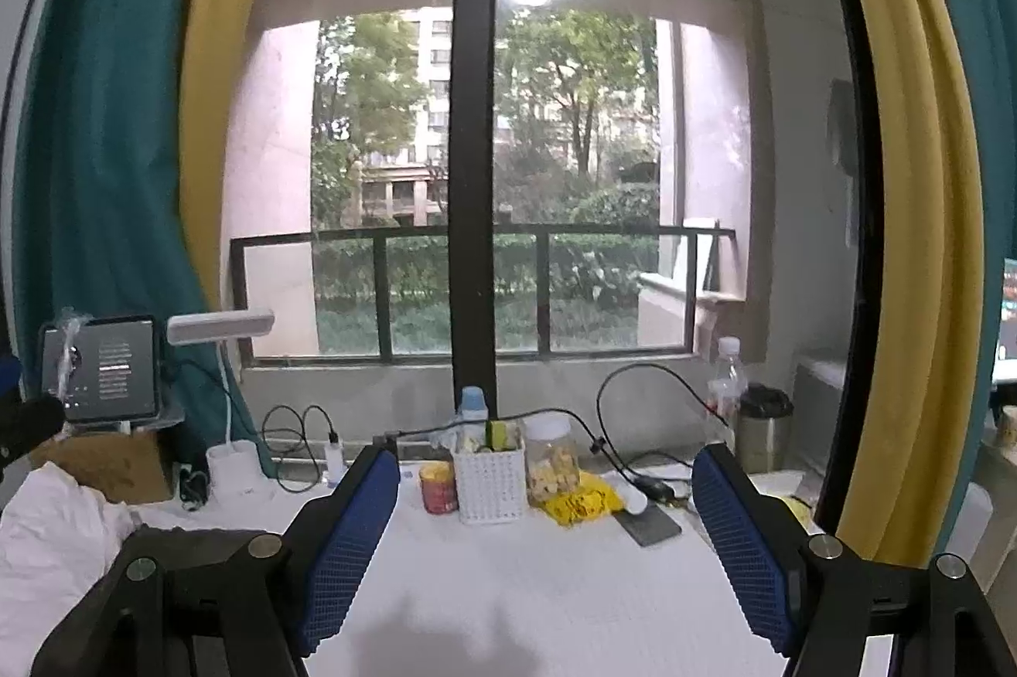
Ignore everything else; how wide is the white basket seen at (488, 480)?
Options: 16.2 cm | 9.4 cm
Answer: 9.4 cm
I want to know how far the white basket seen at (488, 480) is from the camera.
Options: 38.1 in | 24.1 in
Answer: 24.1 in
